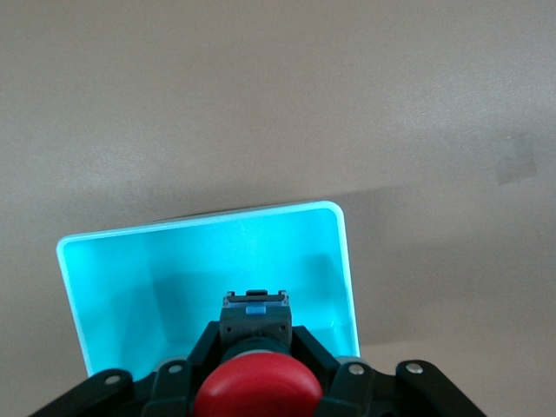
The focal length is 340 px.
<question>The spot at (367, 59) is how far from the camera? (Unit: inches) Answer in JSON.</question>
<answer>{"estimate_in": 8.3}</answer>
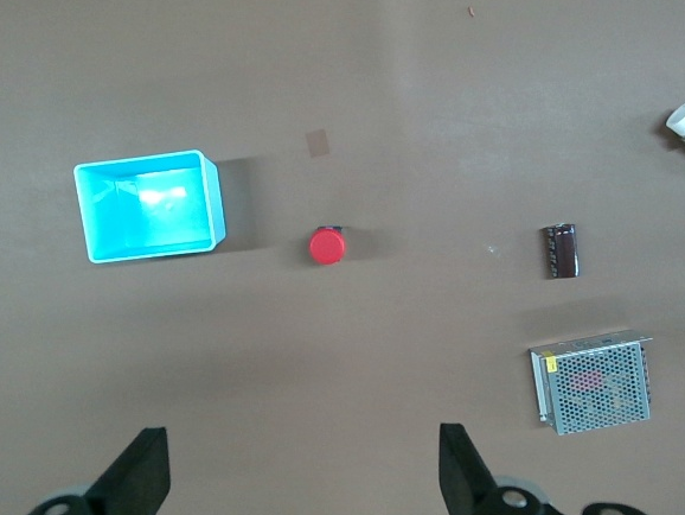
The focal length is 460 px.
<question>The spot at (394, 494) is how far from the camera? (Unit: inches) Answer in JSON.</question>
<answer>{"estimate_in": 23.6}</answer>
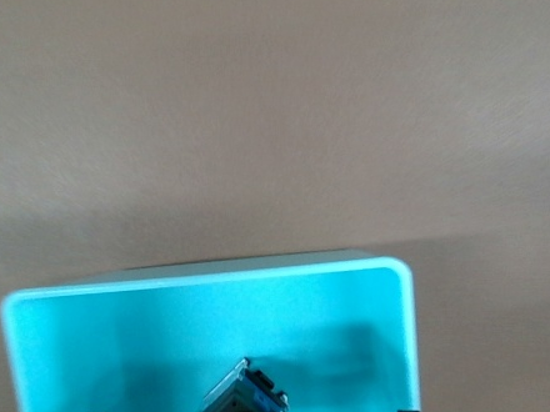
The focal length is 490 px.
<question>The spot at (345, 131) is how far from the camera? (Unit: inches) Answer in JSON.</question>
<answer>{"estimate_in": 9.0}</answer>
